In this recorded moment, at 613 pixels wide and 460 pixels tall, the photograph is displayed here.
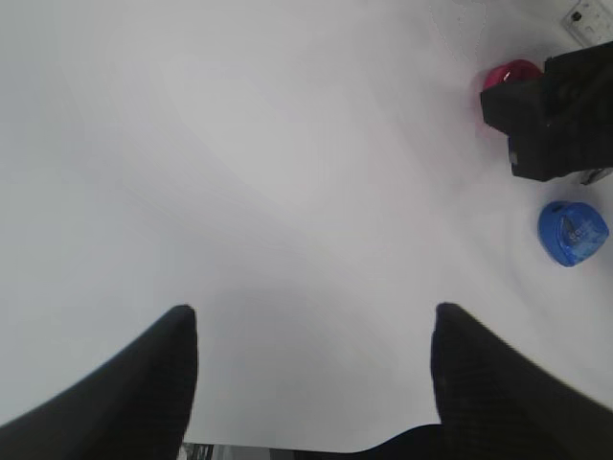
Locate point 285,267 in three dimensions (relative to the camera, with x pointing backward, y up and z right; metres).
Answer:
(-0.284, -0.032, -0.013)

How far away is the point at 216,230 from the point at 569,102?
18.8cm

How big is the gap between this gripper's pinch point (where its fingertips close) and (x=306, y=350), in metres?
0.18

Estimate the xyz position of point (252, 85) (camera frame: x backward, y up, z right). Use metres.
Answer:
(-0.274, 0.075, -0.031)

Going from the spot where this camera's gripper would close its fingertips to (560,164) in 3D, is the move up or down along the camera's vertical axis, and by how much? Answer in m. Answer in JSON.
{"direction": "up", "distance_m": 0.054}

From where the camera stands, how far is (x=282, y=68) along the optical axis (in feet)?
0.91

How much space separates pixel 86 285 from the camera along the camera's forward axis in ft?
0.87

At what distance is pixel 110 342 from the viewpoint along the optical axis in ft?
0.88

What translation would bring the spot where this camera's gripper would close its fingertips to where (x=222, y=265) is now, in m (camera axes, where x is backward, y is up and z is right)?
(-0.157, 0.001, -0.052)

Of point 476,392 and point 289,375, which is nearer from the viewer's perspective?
point 476,392

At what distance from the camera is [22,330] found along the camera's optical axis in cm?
26.2

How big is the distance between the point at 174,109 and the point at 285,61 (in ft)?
0.23

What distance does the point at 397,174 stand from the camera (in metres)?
0.29

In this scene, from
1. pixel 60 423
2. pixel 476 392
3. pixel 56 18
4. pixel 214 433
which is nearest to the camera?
pixel 60 423

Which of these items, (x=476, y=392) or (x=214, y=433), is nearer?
(x=476, y=392)

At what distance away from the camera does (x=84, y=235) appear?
26.4 centimetres

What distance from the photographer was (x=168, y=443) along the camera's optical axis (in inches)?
3.90

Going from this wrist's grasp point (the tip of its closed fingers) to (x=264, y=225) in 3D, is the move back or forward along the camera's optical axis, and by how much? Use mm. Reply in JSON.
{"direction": "forward", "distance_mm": 160}

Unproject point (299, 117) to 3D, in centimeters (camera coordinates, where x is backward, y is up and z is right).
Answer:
(-28.0, 5.8, -0.4)

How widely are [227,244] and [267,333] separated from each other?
0.196 ft

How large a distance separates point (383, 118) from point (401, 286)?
4.15 inches

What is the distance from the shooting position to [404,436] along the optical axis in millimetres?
305

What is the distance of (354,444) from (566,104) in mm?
230

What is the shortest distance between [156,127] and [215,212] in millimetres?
58

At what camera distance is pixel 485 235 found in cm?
30.6

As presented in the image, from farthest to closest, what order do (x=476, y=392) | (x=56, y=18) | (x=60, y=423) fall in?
1. (x=56, y=18)
2. (x=476, y=392)
3. (x=60, y=423)
